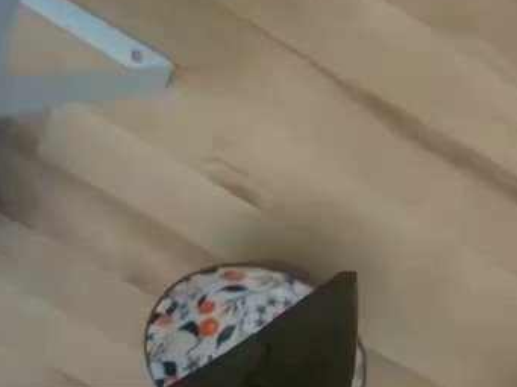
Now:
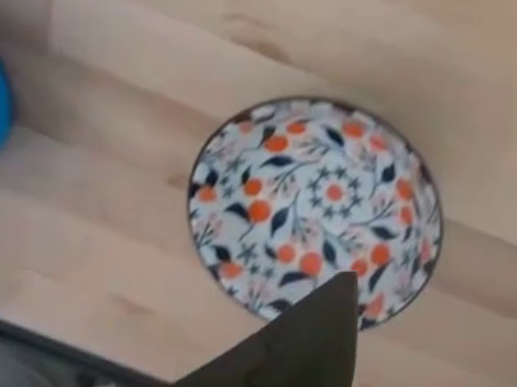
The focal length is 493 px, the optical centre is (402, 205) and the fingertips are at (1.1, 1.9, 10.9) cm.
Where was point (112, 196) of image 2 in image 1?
[71, 283]
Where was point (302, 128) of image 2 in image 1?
[259, 269]
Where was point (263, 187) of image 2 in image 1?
[215, 307]
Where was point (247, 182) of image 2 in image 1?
[202, 304]
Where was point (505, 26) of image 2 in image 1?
[443, 212]
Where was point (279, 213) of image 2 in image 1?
[226, 329]
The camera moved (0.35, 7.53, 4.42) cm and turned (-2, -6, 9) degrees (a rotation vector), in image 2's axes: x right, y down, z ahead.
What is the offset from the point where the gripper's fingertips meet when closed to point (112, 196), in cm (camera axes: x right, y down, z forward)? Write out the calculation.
Same point in image 1: (71, 283)
Lens distortion: small
Corrected for the turn = (71, 283) rotated by (2, 6, -9) degrees = (156, 305)
Shift in y = 305 - 196 = 109 px
Pixels from centre = 305 - 205 = 100 px
Depth = (focal length × move down - pixels from centre × move ahead) / shift = (493 × 7.53 - 100 × 4.42) / 109 = (3712.29 - 442) / 109 = 3270.29 / 109 = 30.0 cm
Right of the camera ≈ -17.8 cm
Down from the camera ≈ -0.5 cm
From the fingertips = (right, down, depth) - fingertips = (-17.8, -0.5, 30.0) - (1.1, 1.9, 10.9) = (-18.9, -2.4, 19.1) cm
Is that point where the fingertips would close? no
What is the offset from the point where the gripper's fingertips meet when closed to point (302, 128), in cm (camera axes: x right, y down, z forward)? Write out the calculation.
Same point in image 1: (259, 269)
Lens distortion: small
Corrected for the turn = (259, 269) rotated by (2, 6, -9) degrees = (324, 267)
Shift in y = 267 - 128 = 139 px
Pixels from centre = 267 - 205 = 62 px
Depth = (focal length × move down - pixels from centre × move ahead) / shift = (493 × 7.53 - 62 × 4.42) / 139 = (3712.29 - 274.04) / 139 = 3438.25 / 139 = 24.7 cm
Right of the camera = (x - centre x) × depth / focal length = (302 - 402) × 24.7 / 493 = -5.0 cm
Down from the camera = (y - centre y) × depth / focal length = (128 - 205) × 24.7 / 493 = -3.9 cm
From the fingertips = (right, down, depth) - fingertips = (-5.0, -3.9, 24.7) - (1.1, 1.9, 10.9) = (-6.1, -5.8, 13.8) cm
Is that point where the fingertips would close? no
